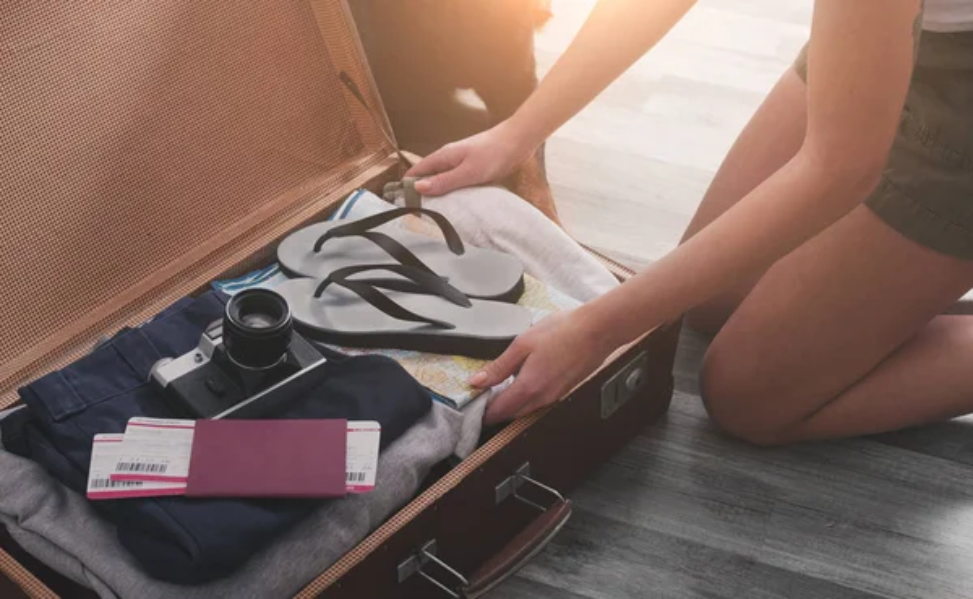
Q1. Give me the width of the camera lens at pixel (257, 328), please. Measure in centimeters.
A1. approx. 6.4 cm

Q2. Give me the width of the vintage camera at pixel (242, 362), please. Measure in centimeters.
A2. approx. 12.2 cm

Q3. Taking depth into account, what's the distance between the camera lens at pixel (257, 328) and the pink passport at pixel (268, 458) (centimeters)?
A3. approx. 10.3 cm

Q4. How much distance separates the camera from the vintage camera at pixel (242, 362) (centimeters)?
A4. approx. 135.8 cm

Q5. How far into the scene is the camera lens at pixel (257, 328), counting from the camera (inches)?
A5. approx. 52.2 in

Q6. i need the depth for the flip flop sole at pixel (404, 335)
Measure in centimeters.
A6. approx. 147.0 cm

